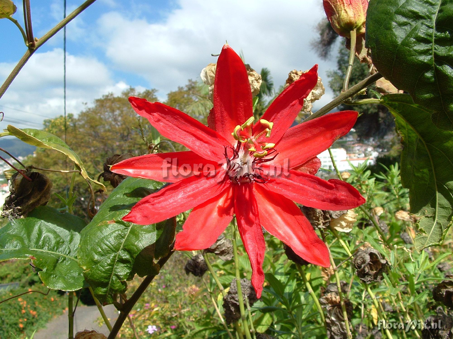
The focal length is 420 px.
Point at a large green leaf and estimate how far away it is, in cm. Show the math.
Pixel: (122, 241)
Endpoints: (98, 298), (148, 180)
Apparent size = √((148 - 98)² + (298 - 180)²) = 128 px
Actual size ≈ 4.7 cm
Distance from the camera = focal length × actual size / apparent size = 420 × 4.7 / 128 = 15.4 cm
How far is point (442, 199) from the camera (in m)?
0.175
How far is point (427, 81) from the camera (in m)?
0.135
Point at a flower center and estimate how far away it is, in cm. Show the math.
Pixel: (249, 153)
Endpoints: (240, 183), (261, 119)
Apparent size = √((261 - 240)² + (183 - 119)²) = 67 px
Actual size ≈ 3.0 cm
Distance from the camera = focal length × actual size / apparent size = 420 × 3.0 / 67 = 18.8 cm
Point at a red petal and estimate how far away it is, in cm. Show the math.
Pixel: (251, 231)
Endpoints: (242, 184), (260, 297)
Apparent size = √((260 - 242)² + (297 - 184)²) = 114 px
Actual size ≈ 4.6 cm
Distance from the camera = focal length × actual size / apparent size = 420 × 4.6 / 114 = 16.9 cm
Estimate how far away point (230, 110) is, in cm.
17.8
